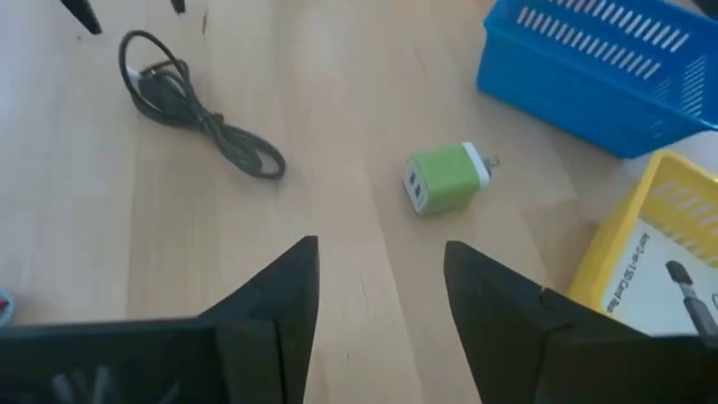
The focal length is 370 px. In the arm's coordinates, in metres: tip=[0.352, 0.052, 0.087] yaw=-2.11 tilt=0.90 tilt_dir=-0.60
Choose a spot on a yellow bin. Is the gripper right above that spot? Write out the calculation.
Yellow bin: at (671, 200)
Where the gripper would land: (364, 330)
Error right in the image ≈ 0.173 m
Error up in the image ≈ 0.067 m
Image right, in the arm's axes = (cos(yaw), sin(yaw)) = (cos(-2.11), sin(-2.11)) = (-0.513, -0.858)
Image up, in the arm's axes = (-sin(yaw), cos(yaw)) = (0.858, -0.513)
Move = error right × image right + error up × image up = 0.173 × (-0.513, -0.858) + 0.067 × (0.858, -0.513) = (-0.031, -0.183) m
Goal = tip + move = (0.352, 0.052) + (-0.031, -0.183) = (0.321, -0.131) m
Length of the move = √((-0.031)² + (-0.183)²) = 0.186 m
Lined up (within 0.02 m)? 0.186 ≥ 0.02, so no
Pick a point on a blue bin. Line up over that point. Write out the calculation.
Blue bin: at (601, 63)
Where the gripper would land: (364, 330)
Error right in the image ≈ 0.202 m
Error up in the image ≈ 0.216 m
Image right, in the arm's axes = (cos(yaw), sin(yaw)) = (cos(-2.11), sin(-2.11)) = (-0.513, -0.858)
Image up, in the arm's axes = (-sin(yaw), cos(yaw)) = (0.858, -0.513)
Move = error right × image right + error up × image up = 0.202 × (-0.513, -0.858) + 0.216 × (0.858, -0.513) = (0.082, -0.284) m
Goal = tip + move = (0.352, 0.052) + (0.082, -0.284) = (0.434, -0.232) m
Length of the move = √(0.082² + (-0.284)²) = 0.296 m
Lined up to begin with (within 0.02 m)? 0.296 ≥ 0.02, so no
